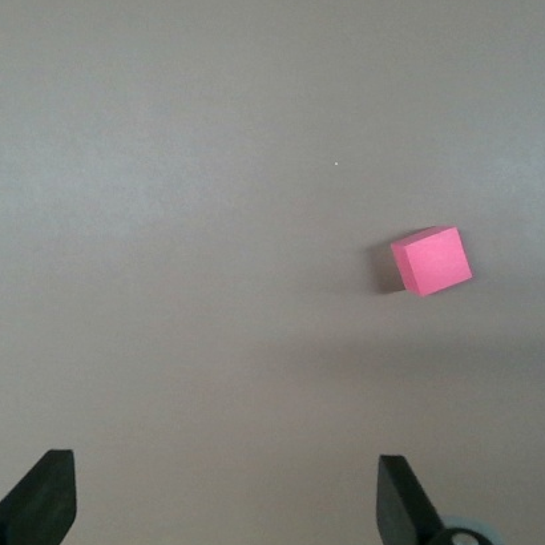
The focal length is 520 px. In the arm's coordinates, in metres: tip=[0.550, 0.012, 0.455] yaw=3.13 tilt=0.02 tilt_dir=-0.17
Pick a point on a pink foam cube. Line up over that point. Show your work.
Pink foam cube: pixel (431, 257)
Going straight down, the gripper lands at: (257, 307)
Error right in the image ≈ 0.191 m
Error up in the image ≈ 0.058 m
Image right, in the arm's axes = (cos(yaw), sin(yaw)) = (cos(3.13), sin(3.13)) = (-1.000, 0.012)
Image up, in the arm's axes = (-sin(yaw), cos(yaw)) = (-0.012, -1.000)
Move = error right × image right + error up × image up = 0.191 × (-1.000, 0.012) + 0.058 × (-0.012, -1.000) = (-0.192, -0.056) m
Goal = tip + move = (0.550, 0.012) + (-0.192, -0.056) = (0.358, -0.044) m
Distance to move = √((-0.192)² + (-0.056)²) = 0.200 m
Lined up already (within 0.02 m)? 0.200 ≥ 0.02, so no
